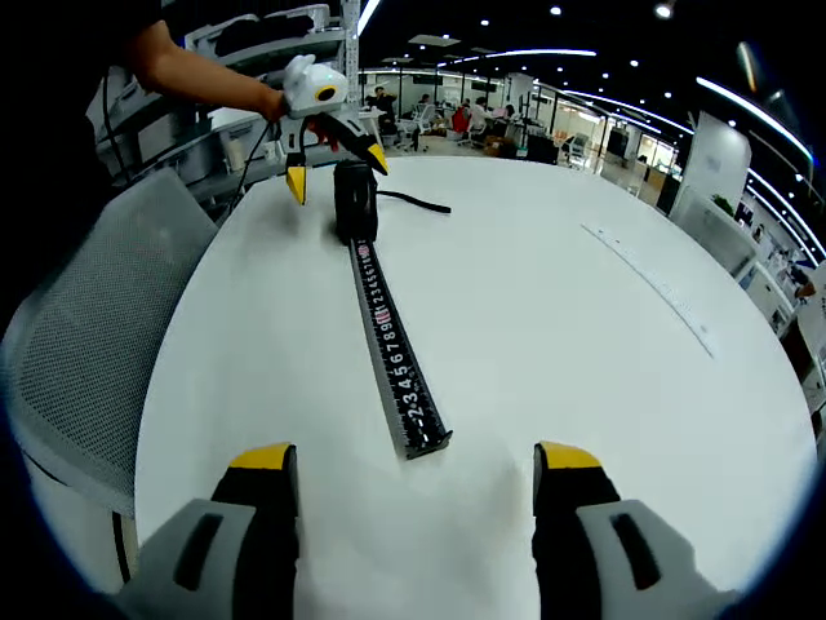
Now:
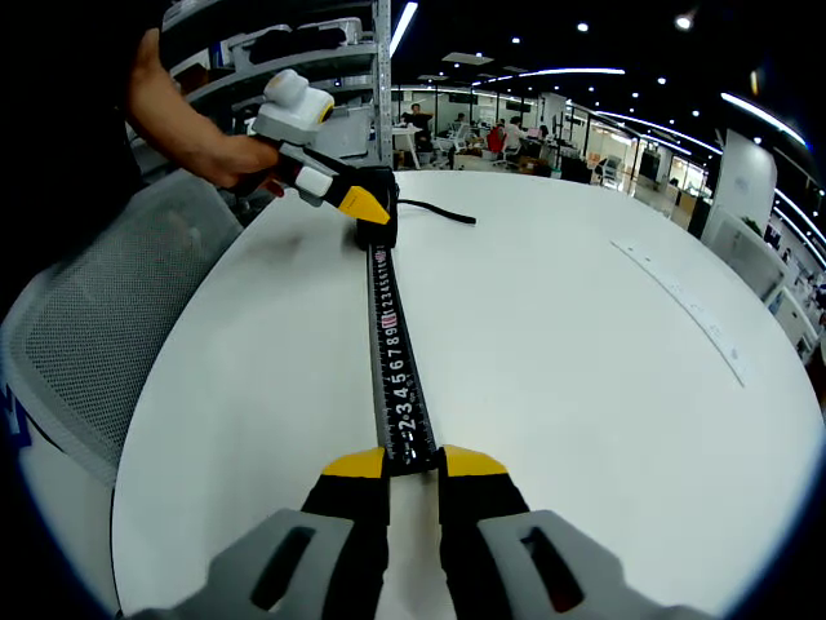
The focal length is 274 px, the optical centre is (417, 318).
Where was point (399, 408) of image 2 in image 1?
[406, 398]
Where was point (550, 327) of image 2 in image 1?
[529, 312]
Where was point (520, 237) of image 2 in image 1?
[495, 224]
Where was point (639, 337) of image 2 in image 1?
[611, 318]
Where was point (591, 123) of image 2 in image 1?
[559, 101]
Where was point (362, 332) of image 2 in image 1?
[356, 328]
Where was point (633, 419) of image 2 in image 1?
[609, 393]
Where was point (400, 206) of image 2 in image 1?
[377, 198]
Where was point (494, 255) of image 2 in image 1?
[472, 244]
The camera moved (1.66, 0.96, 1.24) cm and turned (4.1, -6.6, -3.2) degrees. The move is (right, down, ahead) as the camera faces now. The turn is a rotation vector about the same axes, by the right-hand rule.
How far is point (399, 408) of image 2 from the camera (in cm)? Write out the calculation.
Same point in image 1: (406, 398)
Lens distortion: small
Corrected for the turn = (406, 398) rotated by (-4.1, 6.6, 3.2) degrees = (433, 420)
Parallax in x = 433 − 399 = 34 px
Pixels from centre = 433 − 417 = 16 px
Depth = (focal length × move right − pixels from centre × move ahead) / parallax = (274 × 1.66 − 16 × 1.24) / 34 = (454.84 − 19.84) / 34 = 435 / 34 = 12.8 cm
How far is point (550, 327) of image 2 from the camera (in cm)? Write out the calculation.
Same point in image 1: (529, 312)
Lens distortion: too large to triangulate
Depth ≈ 19.6 cm
